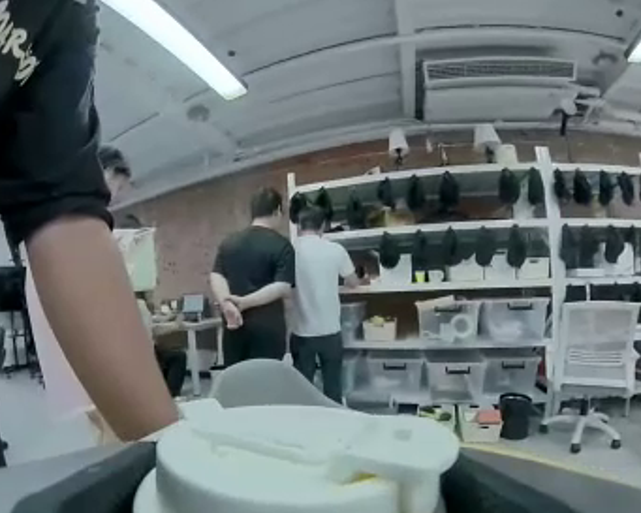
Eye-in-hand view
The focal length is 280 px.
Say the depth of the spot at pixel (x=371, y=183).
228.3cm
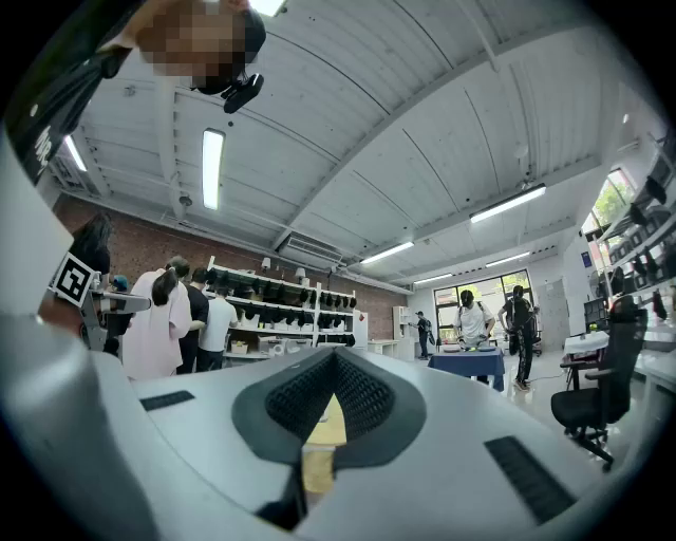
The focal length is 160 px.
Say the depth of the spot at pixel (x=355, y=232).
320.1cm
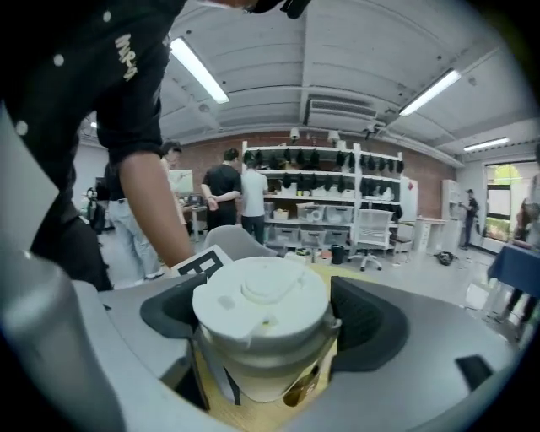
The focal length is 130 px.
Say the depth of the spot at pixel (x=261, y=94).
189.5cm
